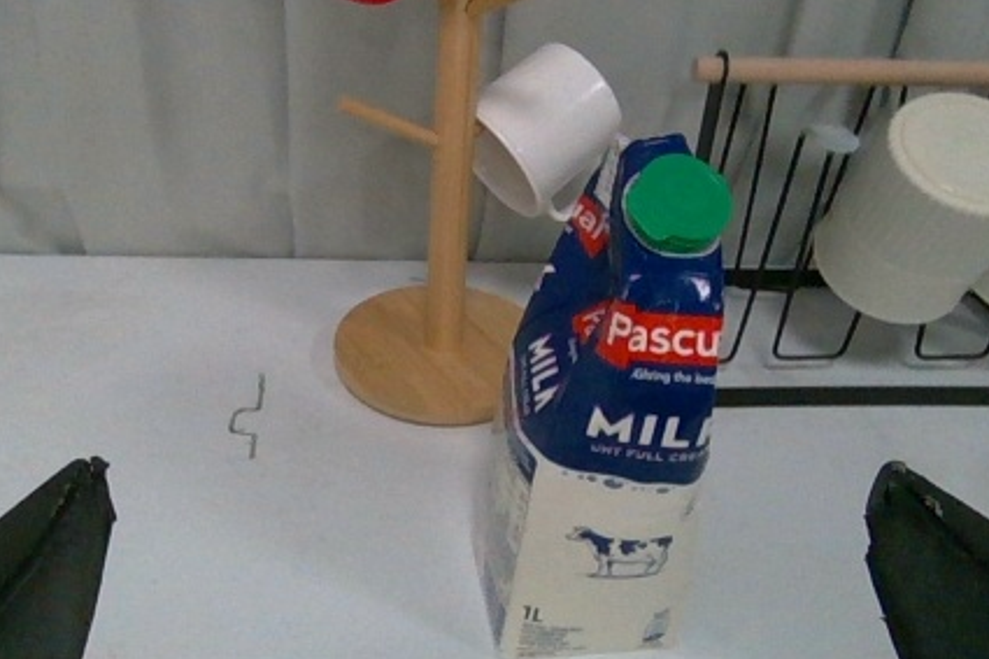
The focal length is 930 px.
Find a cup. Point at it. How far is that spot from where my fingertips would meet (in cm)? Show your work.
Where the fingertips would meet: pixel (467, 469), depth ≈ 10.2 cm
Cup: pixel (550, 117), depth ≈ 46.6 cm
Ahead = object depth - fingertip depth = 46.6 - 10.2 = 36.4 cm
Right of the fingertips ≈ 7.3 cm
Down from the fingertips ≈ -9.9 cm
Straight-line distance = √(ahead² + right² + down²) = √(36.4² + 7.3² + (-9.9)²) = 38.4 cm
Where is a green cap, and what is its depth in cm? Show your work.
Position in the image: (678, 201)
Opposite edges: (642, 169), (715, 241)
Span in the image = √((715 - 642)² + (241 - 169)²) = 103 px
Physical span ≈ 3.1 cm
Distance = focal length · physical span / span in the image = 930 · 3.1 / 103 = 28.0 cm
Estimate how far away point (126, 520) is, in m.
0.435
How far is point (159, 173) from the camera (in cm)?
58.7
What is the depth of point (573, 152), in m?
0.477
